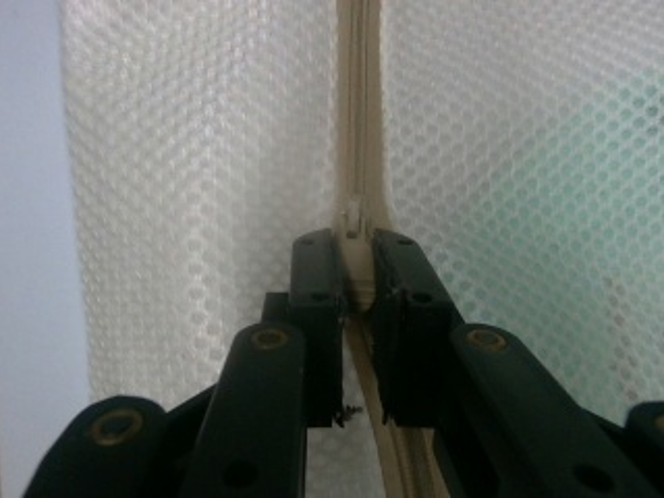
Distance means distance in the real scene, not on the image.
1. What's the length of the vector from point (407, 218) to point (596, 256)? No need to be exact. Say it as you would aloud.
Six centimetres.
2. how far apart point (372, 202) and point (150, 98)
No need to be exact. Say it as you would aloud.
Seven centimetres.
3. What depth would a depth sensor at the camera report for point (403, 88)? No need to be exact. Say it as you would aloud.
Twelve centimetres.
